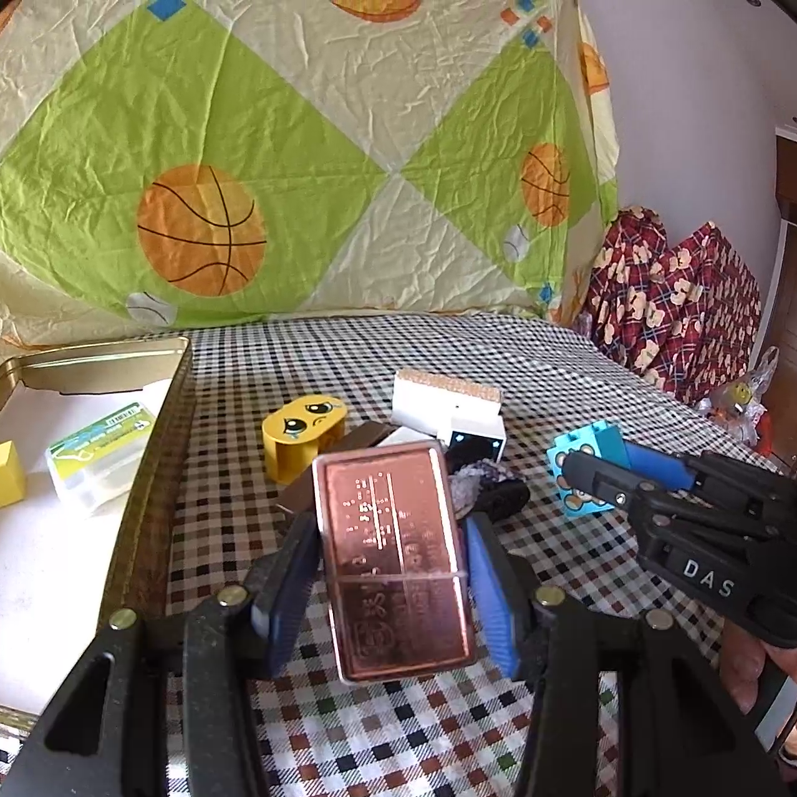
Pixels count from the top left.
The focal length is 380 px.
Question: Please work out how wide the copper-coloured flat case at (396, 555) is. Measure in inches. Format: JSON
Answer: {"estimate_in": 1.6}

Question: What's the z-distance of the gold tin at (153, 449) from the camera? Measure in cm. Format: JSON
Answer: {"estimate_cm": 15.3}

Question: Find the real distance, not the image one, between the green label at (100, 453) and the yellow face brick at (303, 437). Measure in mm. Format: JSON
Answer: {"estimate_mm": 118}

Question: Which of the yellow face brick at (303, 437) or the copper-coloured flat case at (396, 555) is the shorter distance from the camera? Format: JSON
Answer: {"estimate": "copper-coloured flat case"}

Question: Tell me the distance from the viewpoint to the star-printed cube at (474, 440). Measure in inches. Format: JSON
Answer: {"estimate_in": 8.3}

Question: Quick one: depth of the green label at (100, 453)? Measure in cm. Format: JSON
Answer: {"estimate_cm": 16.3}

